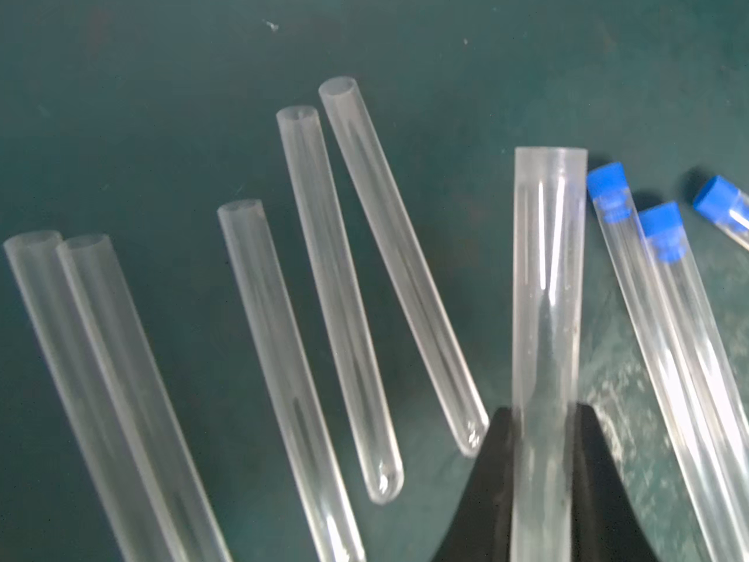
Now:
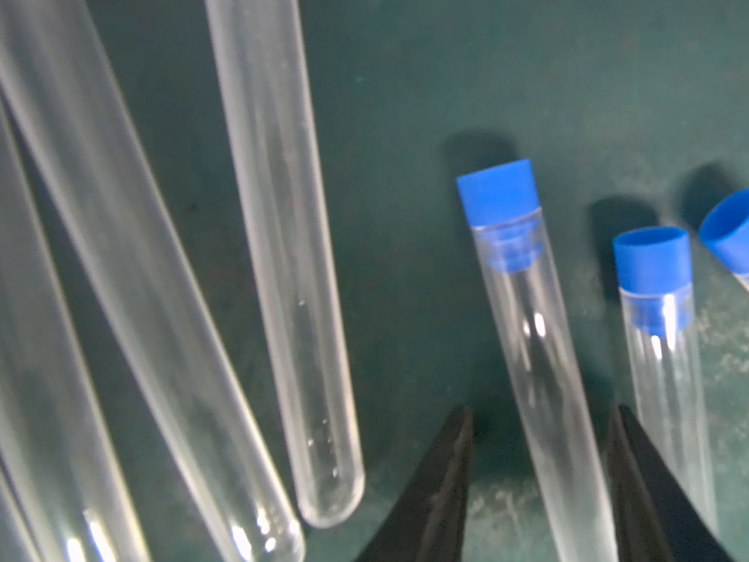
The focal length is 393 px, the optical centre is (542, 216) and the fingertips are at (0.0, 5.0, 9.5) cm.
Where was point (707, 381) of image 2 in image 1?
[715, 291]
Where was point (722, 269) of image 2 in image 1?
[707, 221]
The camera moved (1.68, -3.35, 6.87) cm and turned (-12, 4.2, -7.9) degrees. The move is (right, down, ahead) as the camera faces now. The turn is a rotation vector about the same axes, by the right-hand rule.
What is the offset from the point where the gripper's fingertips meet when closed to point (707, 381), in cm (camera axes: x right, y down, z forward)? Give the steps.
Same point in image 1: (715, 291)
Lens distortion: small
Without the rotation = (715, 291) rotated by (12, -4.2, 7.9) degrees = (672, 227)
Disparity in y = 227 − 381 = -154 px
Pixels from centre = 227 − 216 = 11 px
Depth = (focal length × move down − pixels from centre × move ahead) ÷ disparity = (393 × (-3.35) − 11 × 6.87) ÷ (-154) = (-1316.55 − 75.57) ÷ (-154) = -1392.12 ÷ (-154) = 9.0 cm
Right of the camera ≈ 3.8 cm
Down from the camera ≈ 3.6 cm
Offset = (right, down, depth) − fingertips = (3.8, 3.6, 9.0) − (0.0, 5.0, 9.5) = (3.8, -1.4, -0.5) cm
If I closed now, would that point be between the fingertips? maybe
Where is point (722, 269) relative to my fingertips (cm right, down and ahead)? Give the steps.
Same point in image 1: (707, 221)
Lens distortion: small
Without the rotation = (707, 221) rotated by (12, -4.2, 7.9) degrees = (679, 160)
Disparity in y = 160 − 269 = -109 px
Pixels from centre = 160 − 216 = -56 px
Depth = (focal length × move down − pixels from centre × move ahead) ÷ disparity = (393 × (-3.35) − (-56) × 6.87) ÷ (-109) = (-1316.55 − (-384.72)) ÷ (-109) = -931.83 ÷ (-109) = 8.5 cm
Right of the camera = (x − centre x) × depth ÷ focal length = (722 − 542) × 8.5 ÷ 393 = 3.9 cm
Down from the camera = (y − centre y) × depth ÷ focal length = (269 − 216) × 8.5 ÷ 393 = 1.1 cm
Offset = (right, down, depth) − fingertips = (3.9, 1.1, 8.5) − (0.0, 5.0, 9.5) = (3.9, -3.9, -1.0) cm
If I closed now, would that point be between the fingertips? no
